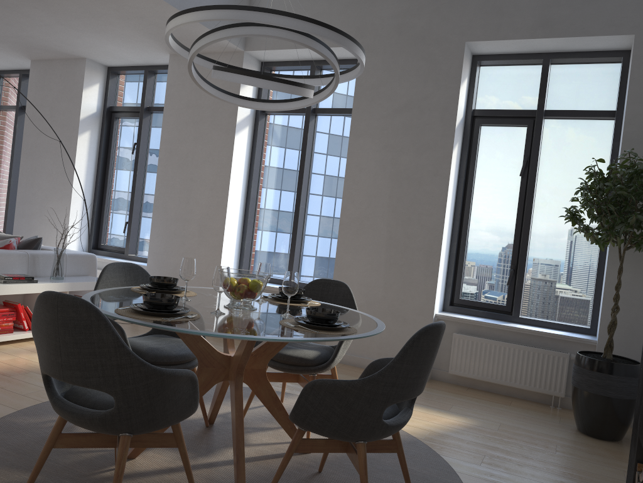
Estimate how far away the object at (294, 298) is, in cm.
334.6
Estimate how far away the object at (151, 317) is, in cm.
242.2
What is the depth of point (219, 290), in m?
2.551
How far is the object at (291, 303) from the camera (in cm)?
334.4
